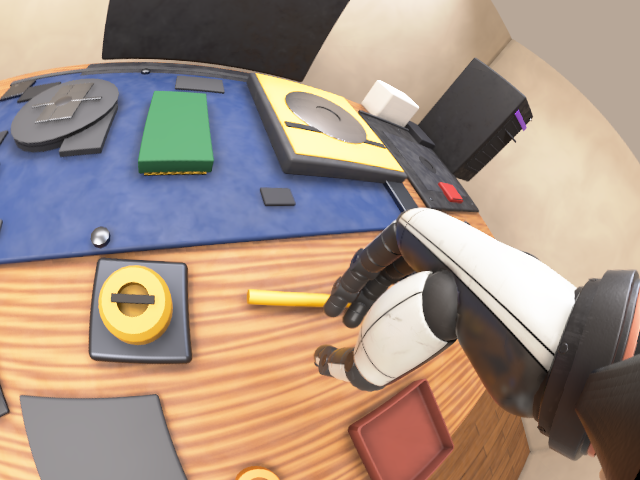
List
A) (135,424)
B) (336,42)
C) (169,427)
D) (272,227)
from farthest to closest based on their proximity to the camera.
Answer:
(336,42) > (272,227) > (169,427) > (135,424)

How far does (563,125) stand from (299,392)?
2.364m

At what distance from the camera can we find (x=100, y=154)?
293 millimetres

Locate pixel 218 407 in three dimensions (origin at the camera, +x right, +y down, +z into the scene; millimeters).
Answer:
(-116, 191, 221)

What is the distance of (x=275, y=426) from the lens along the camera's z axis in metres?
0.236

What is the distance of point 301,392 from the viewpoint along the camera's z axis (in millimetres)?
276

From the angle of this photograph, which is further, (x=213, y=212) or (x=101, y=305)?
(x=213, y=212)

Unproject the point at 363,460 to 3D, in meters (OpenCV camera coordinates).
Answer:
(0.059, 0.298, 0.238)

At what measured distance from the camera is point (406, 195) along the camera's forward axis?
0.646 metres

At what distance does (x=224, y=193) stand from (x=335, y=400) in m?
0.356

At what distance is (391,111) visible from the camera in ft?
3.267

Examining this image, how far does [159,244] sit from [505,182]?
2.287 metres

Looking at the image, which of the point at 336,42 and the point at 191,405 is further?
the point at 336,42

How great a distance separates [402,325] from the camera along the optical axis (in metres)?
0.097

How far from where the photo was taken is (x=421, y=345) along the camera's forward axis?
9.3 centimetres

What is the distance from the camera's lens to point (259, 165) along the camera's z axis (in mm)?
459

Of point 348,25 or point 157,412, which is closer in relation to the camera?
point 157,412

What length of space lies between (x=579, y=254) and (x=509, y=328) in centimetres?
219.9

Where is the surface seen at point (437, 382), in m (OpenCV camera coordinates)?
(0.221, 0.268, 0.377)

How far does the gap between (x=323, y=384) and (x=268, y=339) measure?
3.82 inches

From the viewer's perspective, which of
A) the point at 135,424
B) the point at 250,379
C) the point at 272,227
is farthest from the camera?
the point at 272,227

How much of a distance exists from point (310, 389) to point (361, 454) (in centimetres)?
12.2

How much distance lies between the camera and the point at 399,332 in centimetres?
9.8
